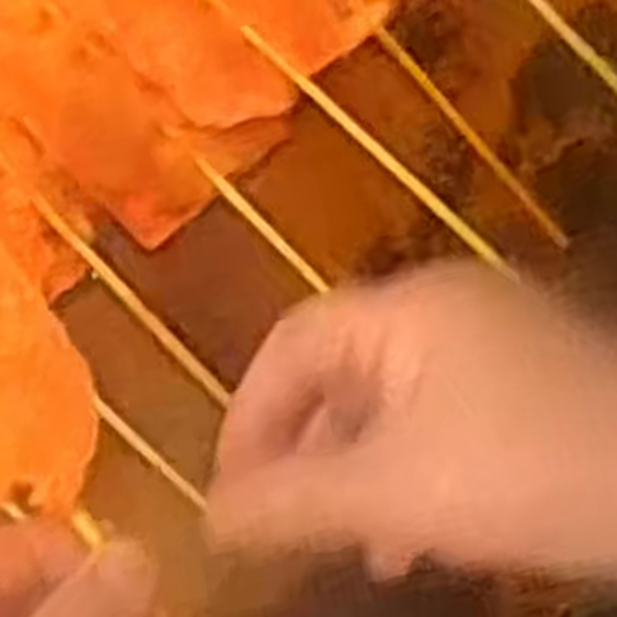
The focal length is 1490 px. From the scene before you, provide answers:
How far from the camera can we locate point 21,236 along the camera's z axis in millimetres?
519

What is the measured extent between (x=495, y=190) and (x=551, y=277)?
0.037m

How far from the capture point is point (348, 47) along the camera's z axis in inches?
21.70

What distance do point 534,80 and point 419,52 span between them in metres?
0.043

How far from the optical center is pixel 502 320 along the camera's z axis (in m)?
0.346

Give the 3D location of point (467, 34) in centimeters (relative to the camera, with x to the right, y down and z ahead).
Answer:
(5.8, -10.1, 55.8)

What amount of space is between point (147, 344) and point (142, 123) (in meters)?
0.082

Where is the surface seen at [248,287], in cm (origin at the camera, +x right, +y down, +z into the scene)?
(-2.1, -0.8, 52.2)

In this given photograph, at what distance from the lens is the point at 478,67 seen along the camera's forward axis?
0.556 meters

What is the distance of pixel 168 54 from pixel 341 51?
6.4 cm

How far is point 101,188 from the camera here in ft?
1.730

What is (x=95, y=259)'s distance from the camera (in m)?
0.520

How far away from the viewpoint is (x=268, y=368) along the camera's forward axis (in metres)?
0.383

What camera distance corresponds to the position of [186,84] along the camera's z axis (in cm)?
53.4

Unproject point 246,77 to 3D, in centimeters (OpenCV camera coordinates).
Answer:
(-2.3, -8.3, 53.8)

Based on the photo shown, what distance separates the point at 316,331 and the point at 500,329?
0.049 meters

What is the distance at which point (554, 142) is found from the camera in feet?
1.810
